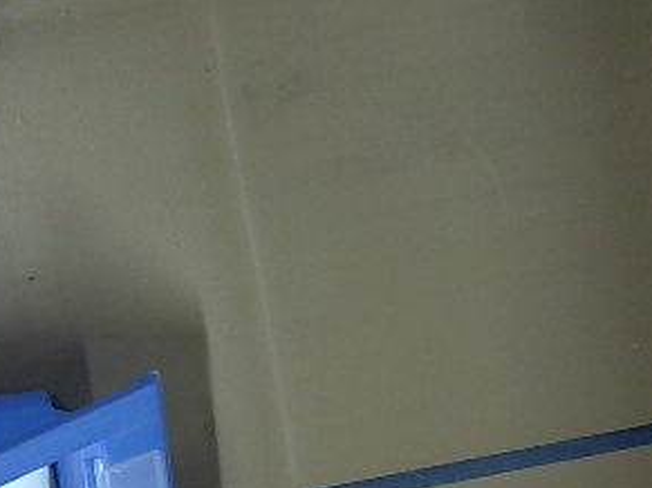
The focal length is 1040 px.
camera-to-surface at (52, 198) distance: 434 mm
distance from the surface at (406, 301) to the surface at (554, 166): 87 mm
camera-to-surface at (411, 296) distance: 468 mm
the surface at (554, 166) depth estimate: 463 mm
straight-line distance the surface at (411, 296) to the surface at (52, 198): 163 mm
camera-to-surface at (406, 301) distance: 468 mm
